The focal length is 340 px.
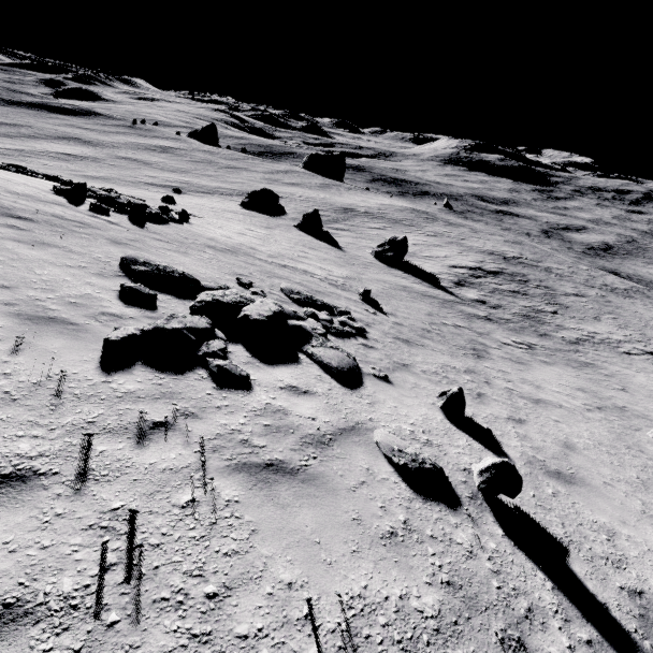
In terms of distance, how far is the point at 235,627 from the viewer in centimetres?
251

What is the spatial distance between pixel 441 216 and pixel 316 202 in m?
23.6

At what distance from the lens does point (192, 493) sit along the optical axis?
3.36m

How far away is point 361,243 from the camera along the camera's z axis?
104 ft

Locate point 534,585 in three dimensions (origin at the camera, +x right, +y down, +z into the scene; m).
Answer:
(2.37, 2.96, 4.00)

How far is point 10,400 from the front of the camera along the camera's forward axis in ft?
11.9

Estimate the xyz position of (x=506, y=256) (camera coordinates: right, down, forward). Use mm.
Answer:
(20366, -7997, 39101)

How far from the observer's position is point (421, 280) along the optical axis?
24298 mm

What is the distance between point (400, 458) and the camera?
4.96 m

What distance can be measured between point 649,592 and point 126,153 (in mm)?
81521

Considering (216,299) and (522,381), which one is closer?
(216,299)

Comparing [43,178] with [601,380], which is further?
[43,178]

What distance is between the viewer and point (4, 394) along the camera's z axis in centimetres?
366

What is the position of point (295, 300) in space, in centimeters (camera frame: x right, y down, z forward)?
(-99, -86, 1107)

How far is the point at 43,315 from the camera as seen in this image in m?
5.22

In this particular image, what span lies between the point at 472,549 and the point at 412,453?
132 centimetres

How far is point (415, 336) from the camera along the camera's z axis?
12768 mm

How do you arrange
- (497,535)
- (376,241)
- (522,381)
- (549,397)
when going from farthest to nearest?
(376,241) > (522,381) > (549,397) > (497,535)

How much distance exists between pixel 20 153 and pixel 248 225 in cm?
4317

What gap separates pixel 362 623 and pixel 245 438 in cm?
222

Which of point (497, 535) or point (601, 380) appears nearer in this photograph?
point (497, 535)

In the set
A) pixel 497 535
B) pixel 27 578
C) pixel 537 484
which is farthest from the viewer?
pixel 537 484

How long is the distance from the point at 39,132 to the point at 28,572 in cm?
9386
